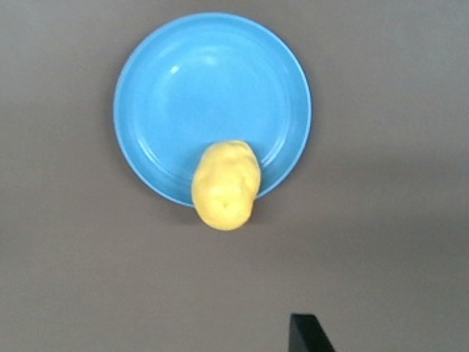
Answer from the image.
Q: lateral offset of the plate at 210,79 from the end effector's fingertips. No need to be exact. right 5 centimeters
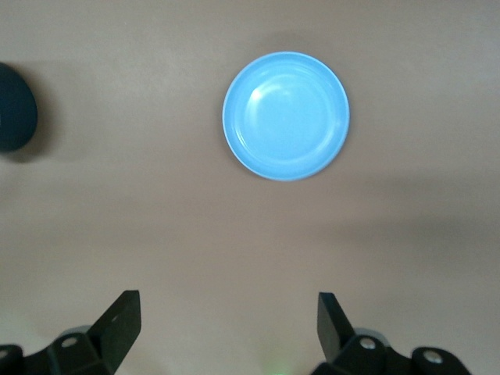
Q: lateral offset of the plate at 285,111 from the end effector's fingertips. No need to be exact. right 7 centimeters
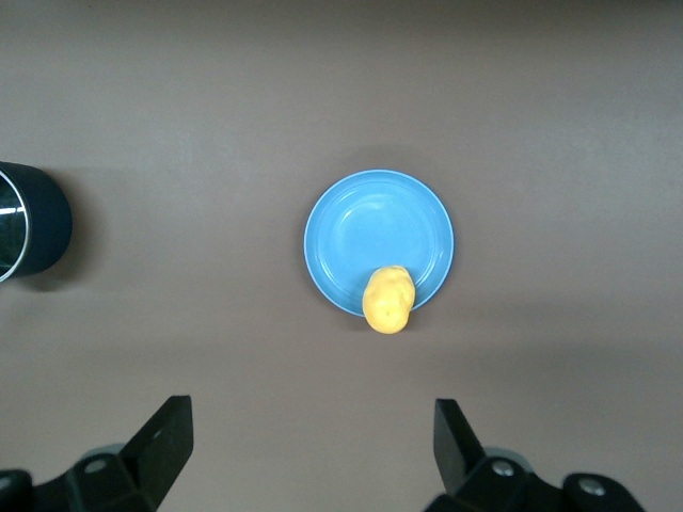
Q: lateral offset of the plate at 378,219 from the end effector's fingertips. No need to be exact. right 6 centimeters
